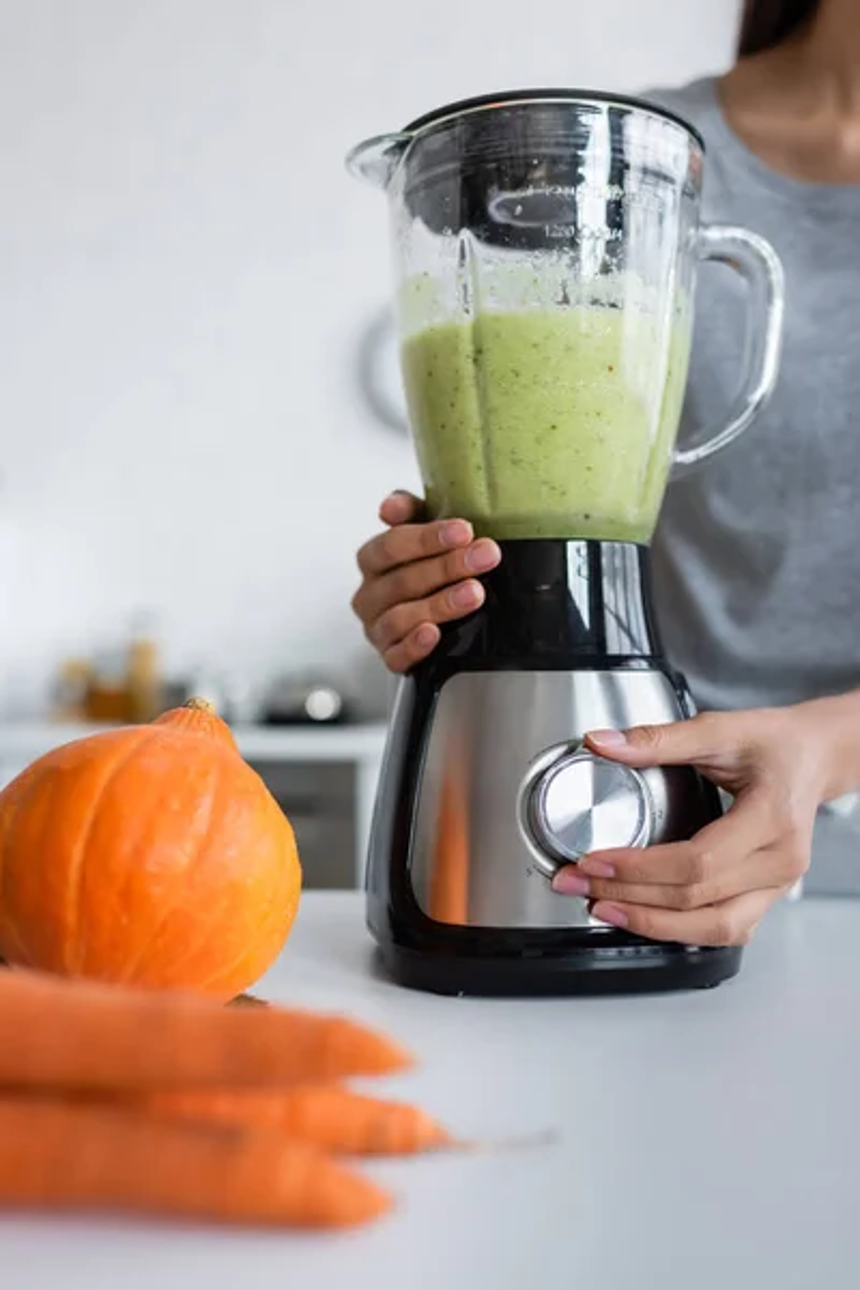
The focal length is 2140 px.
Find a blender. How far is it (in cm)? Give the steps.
Pixel: (562, 510)
Endpoints: (517, 994), (568, 91)
Size in pixels = sqrt((568 - 517)**2 + (994 - 91)**2) = 904 px
Real size ~ 39.7 cm
Depth = focal length * real size / size in pixels = 2140 * 39.7 / 904 = 94.0 cm
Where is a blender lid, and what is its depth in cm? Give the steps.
Pixel: (547, 99)
Endpoints: (407, 125), (699, 134)
Size in pixels = sqrt((699 - 407)**2 + (134 - 125)**2) = 292 px
Real size ~ 12.7 cm
Depth = focal length * real size / size in pixels = 2140 * 12.7 / 292 = 93.1 cm
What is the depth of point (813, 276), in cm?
126.2
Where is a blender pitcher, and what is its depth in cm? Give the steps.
Pixel: (555, 306)
Endpoints: (534, 91), (585, 538)
Size in pixels = sqrt((585 - 534)**2 + (538 - 91)**2) = 450 px
Real size ~ 20.0 cm
Depth = focal length * real size / size in pixels = 2140 * 20.0 / 450 = 95.1 cm
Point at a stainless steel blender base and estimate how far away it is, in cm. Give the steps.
Pixel: (532, 785)
Endpoints: (497, 992), (570, 545)
Size in pixels = sqrt((570 - 497)**2 + (992 - 545)**2) = 453 px
Real size ~ 19.3 cm
Depth = focal length * real size / size in pixels = 2140 * 19.3 / 453 = 91.2 cm
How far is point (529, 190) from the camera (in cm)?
93.3
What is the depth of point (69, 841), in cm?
74.5
